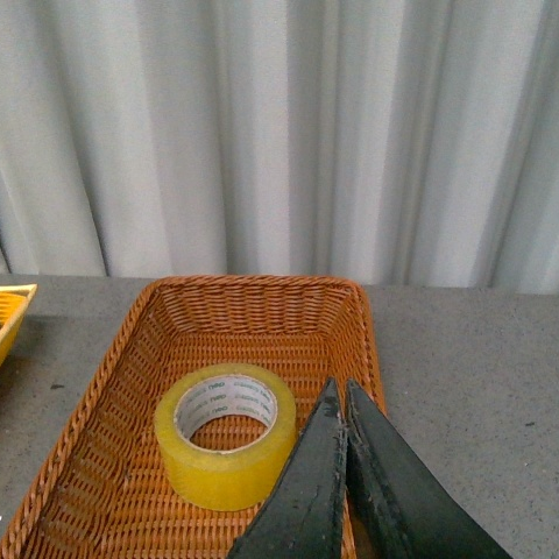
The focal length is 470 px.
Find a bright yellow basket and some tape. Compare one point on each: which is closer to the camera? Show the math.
Bright yellow basket: pixel (6, 302), depth ≈ 51.8 cm
Tape: pixel (218, 480), depth ≈ 32.3 cm
Depths: 32.3 < 51.8
Answer: tape
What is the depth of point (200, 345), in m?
0.51
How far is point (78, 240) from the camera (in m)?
0.63
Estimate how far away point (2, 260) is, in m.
0.67
